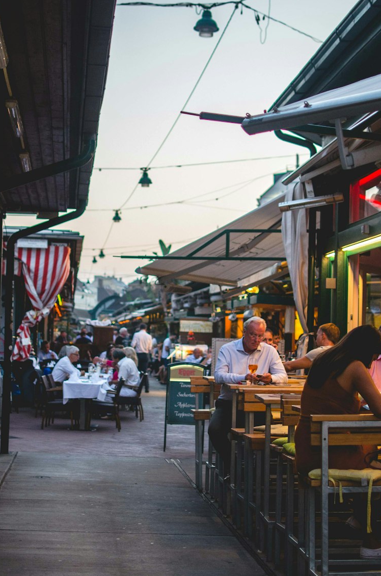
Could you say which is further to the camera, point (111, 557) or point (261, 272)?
point (261, 272)

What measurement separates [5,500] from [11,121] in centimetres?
359

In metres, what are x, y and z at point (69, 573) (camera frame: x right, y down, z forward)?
(-0.84, 1.96, 5.29)

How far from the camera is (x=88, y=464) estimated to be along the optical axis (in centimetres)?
991

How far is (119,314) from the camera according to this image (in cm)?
6957

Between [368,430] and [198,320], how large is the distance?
22.9m

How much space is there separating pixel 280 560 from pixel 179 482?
10.9 ft

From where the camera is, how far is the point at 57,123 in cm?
699

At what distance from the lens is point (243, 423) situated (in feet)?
24.1

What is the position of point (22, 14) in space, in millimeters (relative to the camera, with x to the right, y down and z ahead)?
(-1041, -1689, 4758)

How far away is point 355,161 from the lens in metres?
6.02

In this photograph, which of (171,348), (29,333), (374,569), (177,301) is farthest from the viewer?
(177,301)

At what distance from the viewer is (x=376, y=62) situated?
8547 millimetres

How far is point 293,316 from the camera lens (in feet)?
49.7

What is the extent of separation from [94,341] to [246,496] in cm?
2870

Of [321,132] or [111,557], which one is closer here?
[111,557]

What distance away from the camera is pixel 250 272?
48.0 feet

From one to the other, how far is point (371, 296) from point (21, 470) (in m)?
4.59

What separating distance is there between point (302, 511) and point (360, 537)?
790mm

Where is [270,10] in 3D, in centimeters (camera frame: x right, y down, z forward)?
(117, -404, 1126)

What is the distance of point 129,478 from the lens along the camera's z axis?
9059 millimetres

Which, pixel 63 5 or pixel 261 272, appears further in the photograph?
pixel 261 272

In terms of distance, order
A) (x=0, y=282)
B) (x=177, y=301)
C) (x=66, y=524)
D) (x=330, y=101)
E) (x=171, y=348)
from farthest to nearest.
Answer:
(x=177, y=301) > (x=171, y=348) > (x=0, y=282) > (x=66, y=524) > (x=330, y=101)
